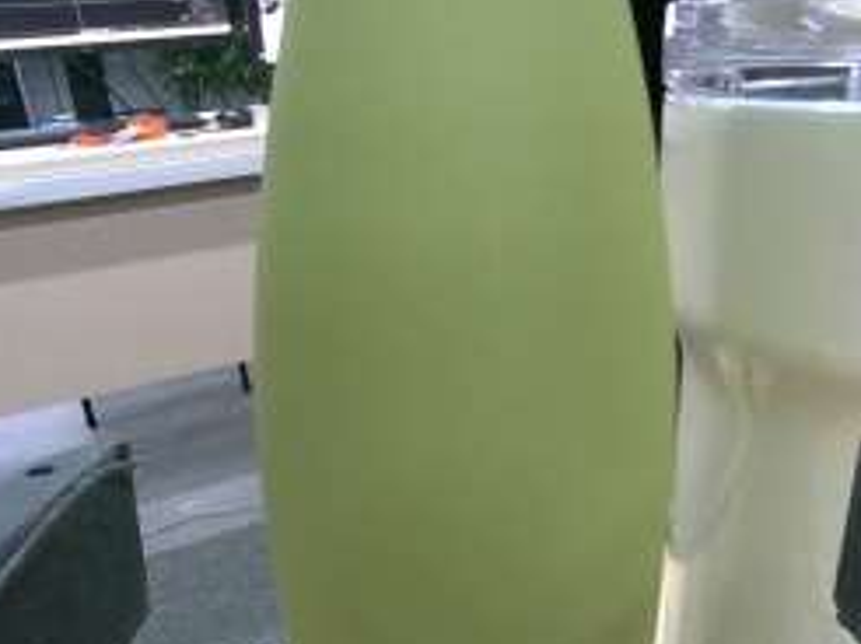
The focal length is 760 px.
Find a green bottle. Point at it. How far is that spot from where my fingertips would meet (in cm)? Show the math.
Where the fingertips would meet: pixel (494, 463), depth ≈ 11.4 cm
Green bottle: pixel (470, 428), depth ≈ 9.4 cm
Ahead = object depth − fingertip depth = 9.4 − 11.4 = -2.0 cm
Right of the fingertips ≈ -0.5 cm
Down from the fingertips ≈ -0.6 cm
Straight-line distance = √(ahead² + right² + down²) = √((-2.0)² + (-0.5)² + (-0.6)²) = 2.1 cm
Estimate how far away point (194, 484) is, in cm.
176.0
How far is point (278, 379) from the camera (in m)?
0.102
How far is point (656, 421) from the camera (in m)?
0.108
